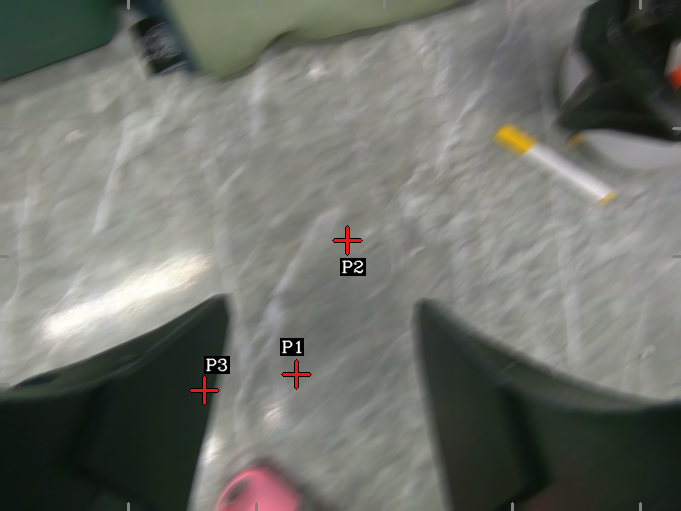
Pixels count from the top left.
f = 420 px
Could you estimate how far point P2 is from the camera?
0.319 meters
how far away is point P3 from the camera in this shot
0.122 meters
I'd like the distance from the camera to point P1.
0.302 meters
